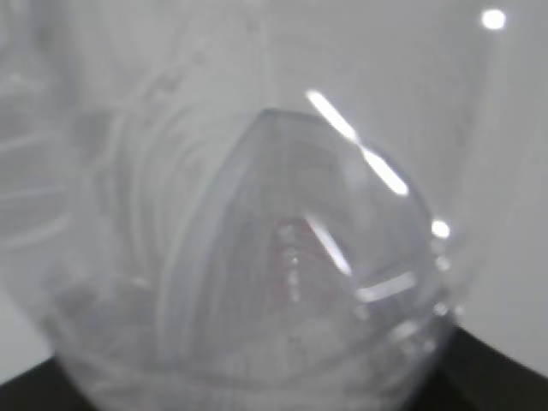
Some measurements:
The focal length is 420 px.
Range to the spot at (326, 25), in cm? 36.7cm from the camera.
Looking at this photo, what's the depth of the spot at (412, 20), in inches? Estimated at 14.1in.
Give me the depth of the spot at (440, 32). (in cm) Roughly 35.7cm from the viewpoint.
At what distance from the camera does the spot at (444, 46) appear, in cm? Maybe 35.5cm.
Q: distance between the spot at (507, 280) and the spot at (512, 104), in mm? It comes to 146mm.
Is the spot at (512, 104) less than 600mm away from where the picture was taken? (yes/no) Yes.
